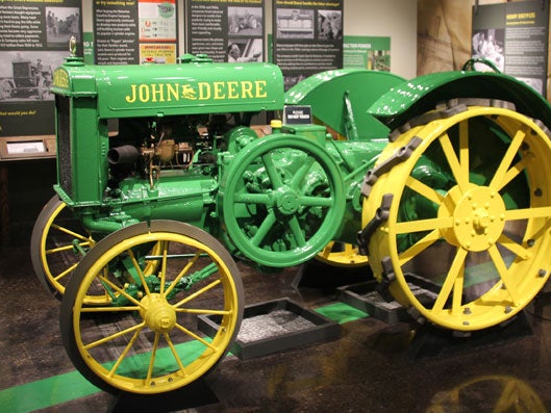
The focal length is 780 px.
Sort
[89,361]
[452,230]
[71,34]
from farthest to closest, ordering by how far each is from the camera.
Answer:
1. [71,34]
2. [452,230]
3. [89,361]

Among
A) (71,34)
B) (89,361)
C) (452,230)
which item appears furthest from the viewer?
(71,34)

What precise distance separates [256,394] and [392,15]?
18.7ft

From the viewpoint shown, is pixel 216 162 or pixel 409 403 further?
pixel 216 162

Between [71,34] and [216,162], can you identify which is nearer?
[216,162]

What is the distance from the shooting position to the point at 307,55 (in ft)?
23.5

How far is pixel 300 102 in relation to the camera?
4.50 metres

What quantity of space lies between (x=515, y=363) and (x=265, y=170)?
1.47m

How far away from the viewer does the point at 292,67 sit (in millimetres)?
7120

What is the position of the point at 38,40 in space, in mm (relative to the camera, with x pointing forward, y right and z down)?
(6454, -1956, -1373)

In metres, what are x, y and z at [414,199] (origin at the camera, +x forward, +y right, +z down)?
(3.95, 0.70, -0.04)

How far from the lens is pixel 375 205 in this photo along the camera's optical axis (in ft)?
11.6

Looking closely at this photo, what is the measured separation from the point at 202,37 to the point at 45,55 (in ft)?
4.33

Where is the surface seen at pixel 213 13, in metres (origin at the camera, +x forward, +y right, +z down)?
(6.72, -0.54, -1.67)

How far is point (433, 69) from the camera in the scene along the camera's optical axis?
8045 mm

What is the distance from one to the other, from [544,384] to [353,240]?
1.19 m

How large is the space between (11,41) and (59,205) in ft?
8.60

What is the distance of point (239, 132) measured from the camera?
3.86m

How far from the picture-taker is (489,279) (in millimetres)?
4881

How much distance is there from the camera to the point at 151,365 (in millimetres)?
3171

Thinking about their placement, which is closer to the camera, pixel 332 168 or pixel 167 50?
pixel 332 168

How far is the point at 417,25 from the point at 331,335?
520cm

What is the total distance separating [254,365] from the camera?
11.8 ft
